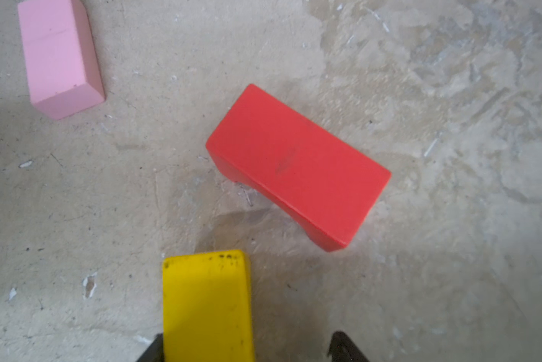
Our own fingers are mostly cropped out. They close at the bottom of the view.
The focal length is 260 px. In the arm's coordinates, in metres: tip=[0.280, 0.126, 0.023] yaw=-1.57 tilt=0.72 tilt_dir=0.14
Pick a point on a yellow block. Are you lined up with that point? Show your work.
Yellow block: at (209, 331)
Spot straight below the gripper: (247, 349)
Gap right in the image ~ -0.010 m
Gap up in the image ~ 0.008 m
Image right, in the arm's axes = (cos(yaw), sin(yaw)) = (cos(-1.57), sin(-1.57)) = (0.001, -1.000)
Image up, in the arm's axes = (-sin(yaw), cos(yaw)) = (1.000, 0.001)
Move = gap right * image right + gap up * image up = -0.010 * (0.001, -1.000) + 0.008 * (1.000, 0.001) = (0.008, 0.010) m
Goal = tip + move = (0.280, 0.126) + (0.008, 0.010) = (0.288, 0.136) m
Distance to move = sqrt(0.008**2 + 0.010**2) = 0.013 m
Lined up (within 0.02 m)? 0.013 < 0.02, so yes
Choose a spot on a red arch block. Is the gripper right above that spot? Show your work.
Red arch block: at (296, 163)
Spot straight below the gripper: (247, 349)
Gap right in the image ~ 0.019 m
Gap up in the image ~ 0.059 m
Image right, in the arm's axes = (cos(yaw), sin(yaw)) = (cos(-1.57), sin(-1.57)) = (0.001, -1.000)
Image up, in the arm's axes = (-sin(yaw), cos(yaw)) = (1.000, 0.001)
Move = gap right * image right + gap up * image up = 0.019 * (0.001, -1.000) + 0.059 * (1.000, 0.001) = (0.059, -0.019) m
Goal = tip + move = (0.280, 0.126) + (0.059, -0.019) = (0.339, 0.107) m
Distance to move = sqrt(0.059**2 + (-0.019)**2) = 0.062 m
Lined up (within 0.02 m)? 0.062 >= 0.02, so no
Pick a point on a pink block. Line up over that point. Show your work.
Pink block: at (58, 52)
Spot straight below the gripper: (247, 349)
Gap right in the image ~ -0.094 m
Gap up in the image ~ 0.124 m
Image right, in the arm's axes = (cos(yaw), sin(yaw)) = (cos(-1.57), sin(-1.57)) = (0.001, -1.000)
Image up, in the arm's axes = (-sin(yaw), cos(yaw)) = (1.000, 0.001)
Move = gap right * image right + gap up * image up = -0.094 * (0.001, -1.000) + 0.124 * (1.000, 0.001) = (0.124, 0.094) m
Goal = tip + move = (0.280, 0.126) + (0.124, 0.094) = (0.404, 0.220) m
Distance to move = sqrt(0.124**2 + 0.094**2) = 0.156 m
Lined up to begin with (within 0.02 m)? 0.156 >= 0.02, so no
